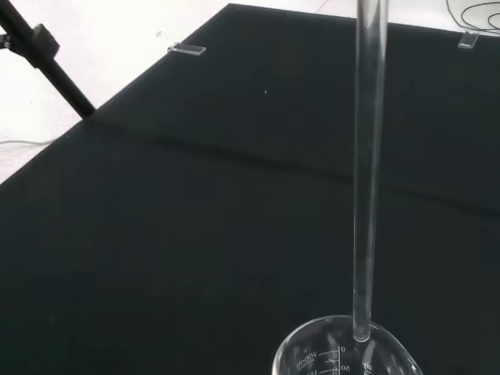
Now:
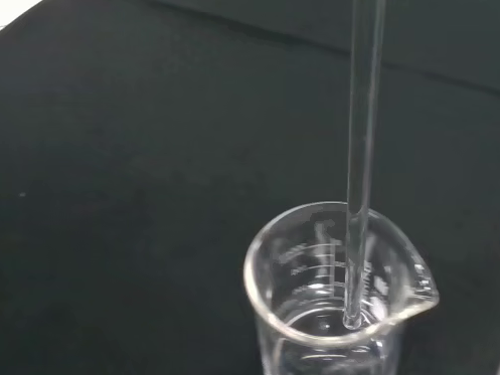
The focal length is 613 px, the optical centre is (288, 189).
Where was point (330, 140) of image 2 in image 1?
[324, 254]
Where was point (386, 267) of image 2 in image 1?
[387, 369]
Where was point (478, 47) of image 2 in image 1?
[443, 168]
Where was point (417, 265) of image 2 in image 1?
[412, 366]
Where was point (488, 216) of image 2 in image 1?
[466, 318]
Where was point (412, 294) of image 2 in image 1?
out of view
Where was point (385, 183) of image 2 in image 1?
[375, 292]
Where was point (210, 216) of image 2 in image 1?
[224, 329]
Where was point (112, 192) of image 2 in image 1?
[134, 311]
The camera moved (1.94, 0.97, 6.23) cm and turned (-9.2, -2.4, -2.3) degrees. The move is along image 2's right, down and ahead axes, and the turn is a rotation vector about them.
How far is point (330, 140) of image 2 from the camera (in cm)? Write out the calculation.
Match in image 1: (324, 254)
Lens distortion: small
Without the rotation = (324, 254) rotated by (9.2, 2.4, 2.3) degrees = (349, 157)
Shift in x = 349 − 330 = 19 px
Pixels from centre = 349 − 288 = 61 px
Depth = (focal length × move right − pixels from centre × move ahead) / shift = (613 × 1.94 − 61 × 6.23) / 19 = (1189.22 − 380.03) / 19 = 809.19 / 19 = 42.6 cm
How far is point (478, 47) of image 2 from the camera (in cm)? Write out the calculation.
Match in image 1: (443, 168)
Lens distortion: small
Without the rotation = (443, 168) rotated by (9.2, 2.4, 2.3) degrees = (476, 74)
Shift in y = 74 − 47 = 27 px
Pixels from centre = 74 − 189 = -115 px
Depth = (focal length × move down − pixels from centre × move ahead) / shift = (613 × 0.97 − (-115) × 6.23) / 27 = (594.61 − (-716.45)) / 27 = 1311.06 / 27 = 48.6 cm
